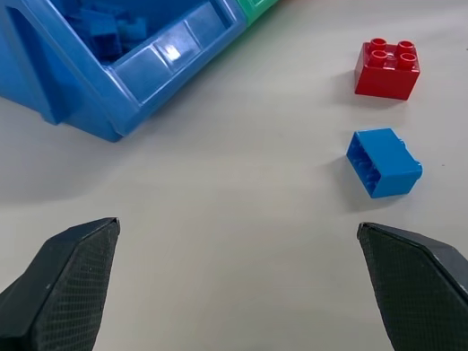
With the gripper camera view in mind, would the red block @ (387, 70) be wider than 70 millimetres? no
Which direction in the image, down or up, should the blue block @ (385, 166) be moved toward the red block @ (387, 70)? up
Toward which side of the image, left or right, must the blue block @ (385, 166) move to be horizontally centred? left
